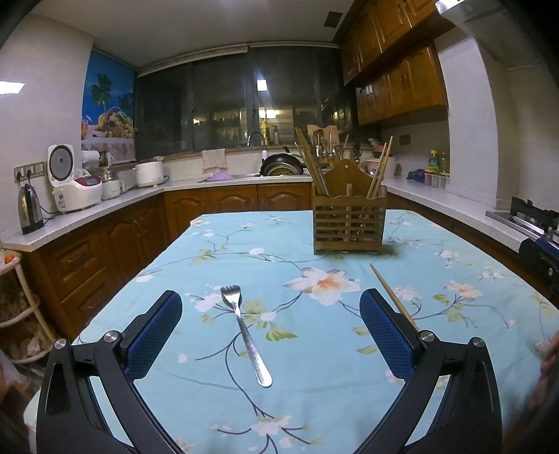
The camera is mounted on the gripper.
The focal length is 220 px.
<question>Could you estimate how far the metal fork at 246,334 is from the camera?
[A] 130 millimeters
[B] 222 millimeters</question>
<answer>[B]</answer>
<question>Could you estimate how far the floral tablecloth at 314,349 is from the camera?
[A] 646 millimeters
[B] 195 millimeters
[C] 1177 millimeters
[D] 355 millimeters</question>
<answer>[B]</answer>
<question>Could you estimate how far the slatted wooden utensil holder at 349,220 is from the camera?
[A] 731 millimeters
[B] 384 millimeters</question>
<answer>[B]</answer>
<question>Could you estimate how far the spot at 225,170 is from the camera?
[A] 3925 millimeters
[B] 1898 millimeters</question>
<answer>[B]</answer>
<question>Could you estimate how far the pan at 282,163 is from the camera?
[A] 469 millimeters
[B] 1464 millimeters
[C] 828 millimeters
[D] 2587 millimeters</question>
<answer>[B]</answer>
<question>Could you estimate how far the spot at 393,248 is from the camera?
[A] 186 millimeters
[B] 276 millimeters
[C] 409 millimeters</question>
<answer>[C]</answer>
